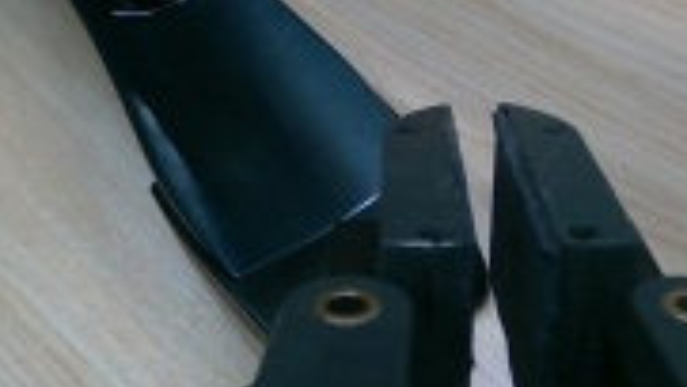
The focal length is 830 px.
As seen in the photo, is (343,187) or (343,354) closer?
(343,354)

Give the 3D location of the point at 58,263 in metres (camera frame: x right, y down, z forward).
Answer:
(-0.059, 0.014, 0.178)

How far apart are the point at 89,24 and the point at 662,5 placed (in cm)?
13.8

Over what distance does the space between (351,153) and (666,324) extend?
107mm

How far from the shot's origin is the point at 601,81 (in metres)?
0.182

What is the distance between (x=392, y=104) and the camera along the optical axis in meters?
0.188

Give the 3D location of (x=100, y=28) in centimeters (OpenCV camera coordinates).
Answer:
(-5.7, -3.9, 19.7)

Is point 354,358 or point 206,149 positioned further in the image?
point 206,149

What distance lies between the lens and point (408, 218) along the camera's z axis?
75 mm

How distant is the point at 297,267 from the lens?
0.496 feet

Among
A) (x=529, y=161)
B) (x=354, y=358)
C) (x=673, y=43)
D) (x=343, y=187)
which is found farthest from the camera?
(x=673, y=43)

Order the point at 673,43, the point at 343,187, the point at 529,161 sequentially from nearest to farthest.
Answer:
1. the point at 529,161
2. the point at 343,187
3. the point at 673,43

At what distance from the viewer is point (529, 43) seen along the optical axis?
19.1 centimetres

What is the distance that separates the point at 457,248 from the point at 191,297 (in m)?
0.107

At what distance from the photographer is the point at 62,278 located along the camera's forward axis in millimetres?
175

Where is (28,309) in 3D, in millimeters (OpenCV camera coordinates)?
(-63, 23, 173)

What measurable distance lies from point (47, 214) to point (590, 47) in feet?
0.419

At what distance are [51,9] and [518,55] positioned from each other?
123mm

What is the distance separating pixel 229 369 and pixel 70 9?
0.369ft

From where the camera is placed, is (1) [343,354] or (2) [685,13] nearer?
(1) [343,354]

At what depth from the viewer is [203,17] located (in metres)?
0.192

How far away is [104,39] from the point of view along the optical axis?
19.5 cm

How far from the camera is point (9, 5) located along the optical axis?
0.730 ft
